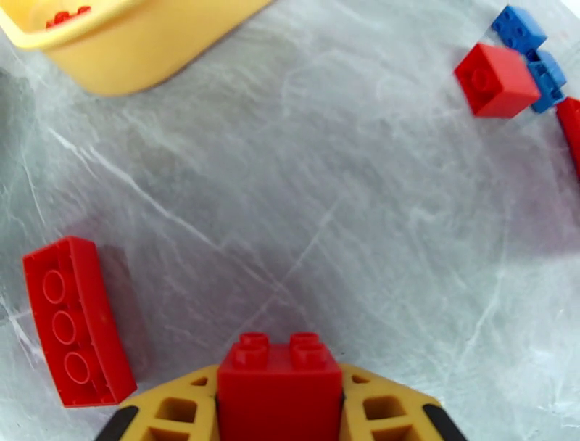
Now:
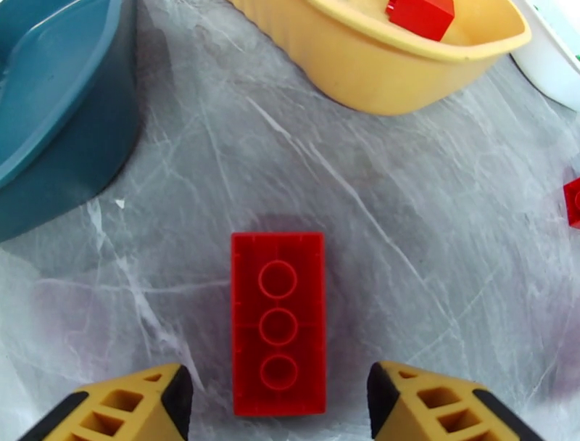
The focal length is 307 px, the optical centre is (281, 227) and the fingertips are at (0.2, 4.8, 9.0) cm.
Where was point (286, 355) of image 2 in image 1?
[76, 352]
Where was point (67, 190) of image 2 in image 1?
out of view
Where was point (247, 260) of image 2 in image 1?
[34, 275]
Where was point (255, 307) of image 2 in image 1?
[47, 314]
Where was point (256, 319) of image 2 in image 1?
[50, 323]
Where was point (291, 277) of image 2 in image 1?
[61, 282]
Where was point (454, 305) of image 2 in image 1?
[274, 266]
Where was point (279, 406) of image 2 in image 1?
[87, 398]
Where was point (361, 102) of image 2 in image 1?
[116, 88]
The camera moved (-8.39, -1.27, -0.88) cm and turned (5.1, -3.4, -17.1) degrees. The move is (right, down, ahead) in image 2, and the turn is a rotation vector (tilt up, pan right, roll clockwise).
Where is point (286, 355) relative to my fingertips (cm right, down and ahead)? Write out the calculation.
In image 1: (76, 352)
Lens distortion: too large to triangulate
Depth by eye ≈ 9.5 cm
Right of the camera ≈ 0.2 cm
Down from the camera ≈ 4.2 cm
From the fingertips = (right, down, depth) - fingertips = (0.2, 4.2, 9.5) - (0.2, 4.8, 9.0) = (0.0, -0.6, 0.5) cm
If I closed now, would that point be between the fingertips? maybe
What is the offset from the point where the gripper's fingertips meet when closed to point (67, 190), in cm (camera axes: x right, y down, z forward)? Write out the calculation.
In image 1: out of view, so can't triangulate
Depth by eye ≈ 10.1 cm
Right of the camera ≈ -8.9 cm
Down from the camera ≈ -1.5 cm
From the fingertips = (right, down, depth) - fingertips = (-8.9, -1.5, 10.1) - (0.2, 4.8, 9.0) = (-9.1, -6.3, 1.1) cm
If I closed now, would that point be between the fingertips? no
